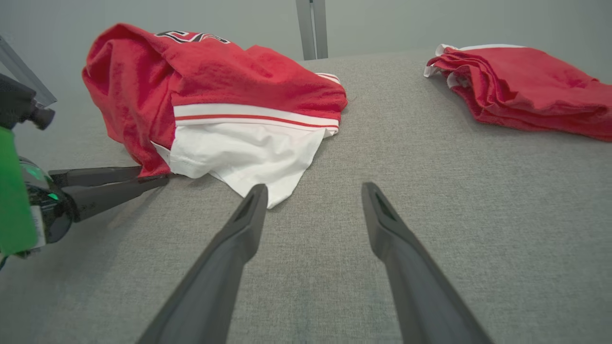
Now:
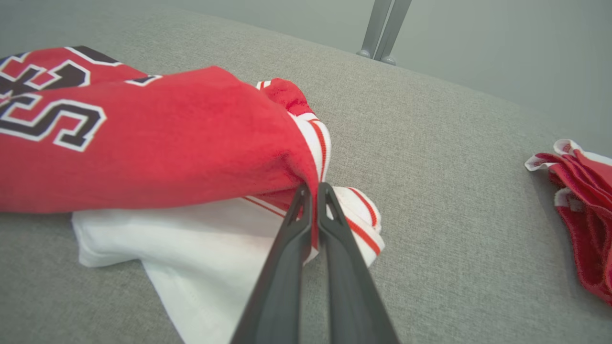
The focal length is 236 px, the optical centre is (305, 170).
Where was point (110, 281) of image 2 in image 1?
[151, 216]
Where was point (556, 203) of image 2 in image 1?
[449, 86]
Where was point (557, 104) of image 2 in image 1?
[477, 45]
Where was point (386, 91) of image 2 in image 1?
[314, 70]
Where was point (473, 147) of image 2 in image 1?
[382, 79]
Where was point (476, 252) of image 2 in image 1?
[392, 128]
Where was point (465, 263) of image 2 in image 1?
[385, 135]
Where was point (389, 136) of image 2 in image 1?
hidden
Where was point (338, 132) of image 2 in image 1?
hidden
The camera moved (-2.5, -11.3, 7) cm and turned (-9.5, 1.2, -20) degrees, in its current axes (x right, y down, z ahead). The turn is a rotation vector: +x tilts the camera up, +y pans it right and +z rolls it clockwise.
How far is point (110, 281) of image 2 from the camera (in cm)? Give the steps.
Match in image 1: (151, 216)
Lens distortion: too large to triangulate
Estimated depth ~ 14.2 cm
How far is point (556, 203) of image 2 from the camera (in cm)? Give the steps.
Match in image 1: (449, 86)
Lens distortion: too large to triangulate
Estimated depth ~ 20.4 cm
